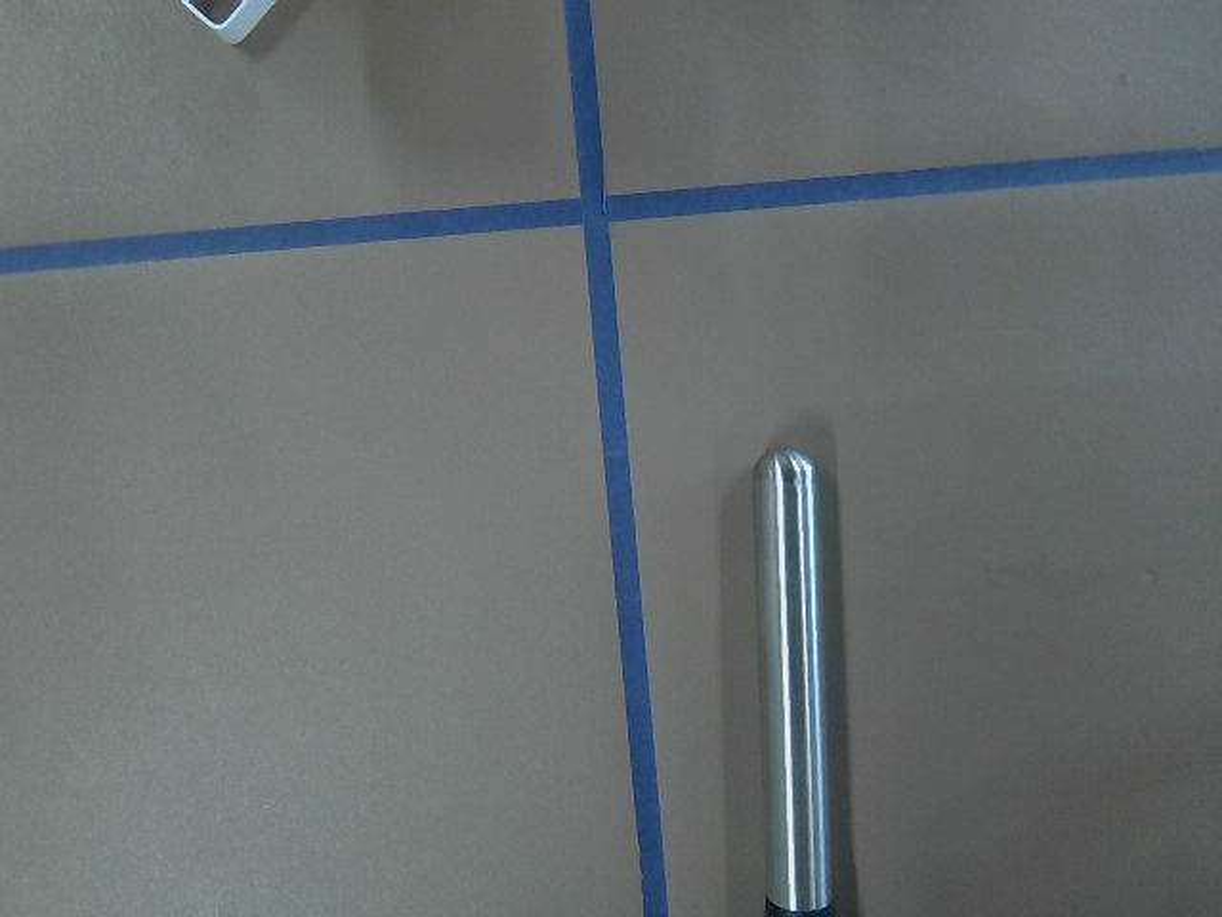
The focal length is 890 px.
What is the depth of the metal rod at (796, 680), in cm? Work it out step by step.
Actual size ≈ 2.2 cm
Endpoints: (763, 682), (822, 680)
Apparent size = √((822 − 763)² + (682 − 680)²) = 59 px
Depth = focal length × actual size / apparent size = 890 × 2.2 / 59 = 33.2 cm
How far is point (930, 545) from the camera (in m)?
0.348
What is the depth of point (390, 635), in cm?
34.8
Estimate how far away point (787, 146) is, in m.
0.336
